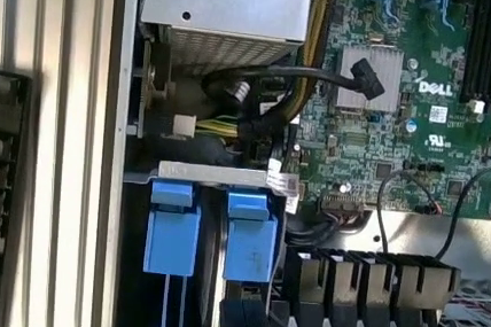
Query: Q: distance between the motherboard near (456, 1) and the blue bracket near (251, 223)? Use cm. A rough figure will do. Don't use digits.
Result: twenty-five centimetres
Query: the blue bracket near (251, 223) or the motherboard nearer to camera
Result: the blue bracket
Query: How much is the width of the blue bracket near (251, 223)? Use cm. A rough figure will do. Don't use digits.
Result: two centimetres
